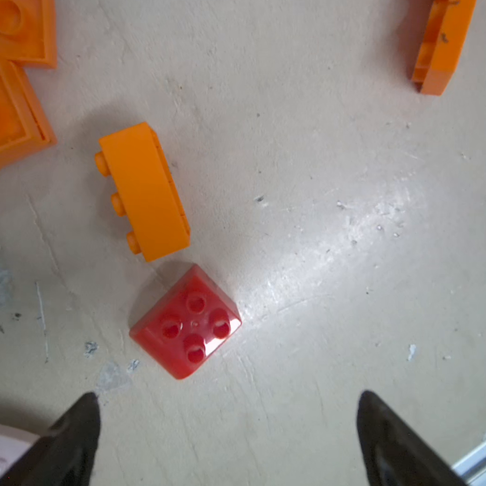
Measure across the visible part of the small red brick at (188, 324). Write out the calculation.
Actual size ≈ 4.5 cm
Edge pixels: (155, 359), (222, 290)
Apparent size = √((222 − 155)² + (359 − 290)²) = 96 px
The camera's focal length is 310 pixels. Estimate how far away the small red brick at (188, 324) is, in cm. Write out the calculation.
Depth = focal length × actual size ÷ apparent size = 310 × 4.5 ÷ 96 = 14.5 cm
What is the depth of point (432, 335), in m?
0.182
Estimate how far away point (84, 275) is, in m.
0.155
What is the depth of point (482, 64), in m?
0.160
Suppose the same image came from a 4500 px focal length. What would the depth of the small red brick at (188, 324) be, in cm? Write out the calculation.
Depth = focal length × actual size ÷ apparent size = 4500 × 4.5 ÷ 96 = 210.9 cm
